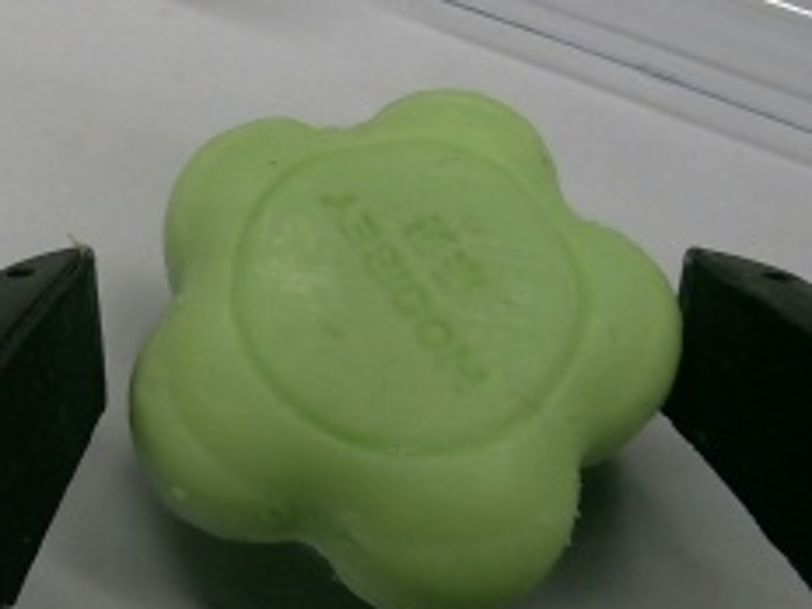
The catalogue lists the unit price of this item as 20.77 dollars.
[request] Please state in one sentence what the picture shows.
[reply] The picture shows a light green, flower-shaped bar, apparently soap, on a pale surface between two dark gripper fingers.
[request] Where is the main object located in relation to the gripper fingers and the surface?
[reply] It rests on the pale surface between the two gripper fingers.
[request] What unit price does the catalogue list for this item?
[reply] 20.77 dollars
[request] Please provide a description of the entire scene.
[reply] A light green, flower-shaped bar that appears to be soap lies on a pale grey surface, with a circular outline and embossed lettering on its top face. Two dark gripper fingers are visible at the left and right edges of the photo. A clear, transparent edge can be seen at the upper right.
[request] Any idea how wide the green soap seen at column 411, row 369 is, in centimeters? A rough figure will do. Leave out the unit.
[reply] 6
